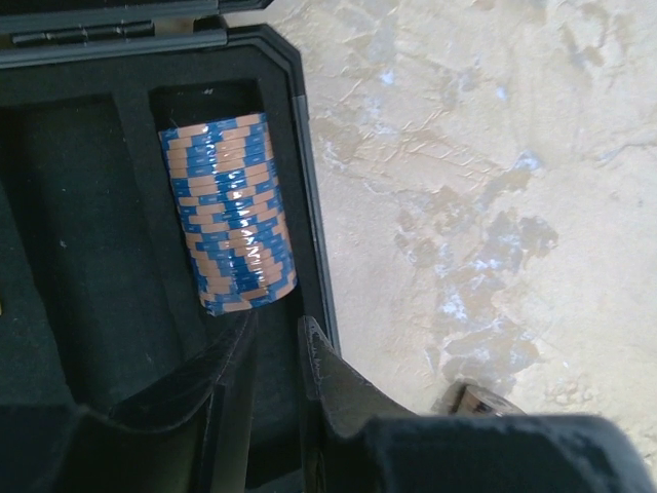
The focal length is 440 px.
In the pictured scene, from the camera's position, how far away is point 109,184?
0.548 ft

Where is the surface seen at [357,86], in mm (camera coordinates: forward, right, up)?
(233, 15, 83)

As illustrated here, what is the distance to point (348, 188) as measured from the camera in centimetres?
24.2

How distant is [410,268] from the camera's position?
0.882 ft

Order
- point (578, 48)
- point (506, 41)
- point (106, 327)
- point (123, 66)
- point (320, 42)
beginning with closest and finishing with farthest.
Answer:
point (123, 66), point (106, 327), point (320, 42), point (506, 41), point (578, 48)

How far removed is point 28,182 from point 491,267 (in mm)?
258

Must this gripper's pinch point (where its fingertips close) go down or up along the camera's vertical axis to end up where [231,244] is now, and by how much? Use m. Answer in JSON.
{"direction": "up", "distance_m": 0.026}

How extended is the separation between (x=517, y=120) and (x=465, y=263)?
0.09 metres

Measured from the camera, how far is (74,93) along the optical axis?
139mm

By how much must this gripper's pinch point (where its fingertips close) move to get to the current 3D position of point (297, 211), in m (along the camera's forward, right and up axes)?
(0.032, 0.004, 0.039)

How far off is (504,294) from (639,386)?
0.18 meters

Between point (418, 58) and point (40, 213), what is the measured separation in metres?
0.20

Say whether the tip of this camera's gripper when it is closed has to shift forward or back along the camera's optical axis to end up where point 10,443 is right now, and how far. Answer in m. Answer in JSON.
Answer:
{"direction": "back", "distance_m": 0.118}

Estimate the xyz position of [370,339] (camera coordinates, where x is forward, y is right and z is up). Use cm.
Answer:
(26.9, 2.5, -5.6)

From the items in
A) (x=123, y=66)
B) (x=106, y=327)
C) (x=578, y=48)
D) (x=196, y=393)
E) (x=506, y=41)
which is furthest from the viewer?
(x=578, y=48)

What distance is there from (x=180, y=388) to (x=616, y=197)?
33.9 centimetres

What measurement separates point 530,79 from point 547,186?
69 millimetres

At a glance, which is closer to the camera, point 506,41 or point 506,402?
point 506,41

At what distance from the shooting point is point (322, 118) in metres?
0.23

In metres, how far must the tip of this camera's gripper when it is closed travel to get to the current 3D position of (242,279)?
0.02

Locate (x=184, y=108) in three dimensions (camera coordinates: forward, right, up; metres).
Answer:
(0.166, -0.055, 0.053)

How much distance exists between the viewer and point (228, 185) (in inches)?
5.87

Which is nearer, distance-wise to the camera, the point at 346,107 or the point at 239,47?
the point at 239,47

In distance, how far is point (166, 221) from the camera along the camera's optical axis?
15.8cm

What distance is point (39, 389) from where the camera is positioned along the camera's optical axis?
15.2 cm

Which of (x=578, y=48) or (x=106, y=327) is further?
(x=578, y=48)

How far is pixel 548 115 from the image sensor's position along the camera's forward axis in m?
0.28
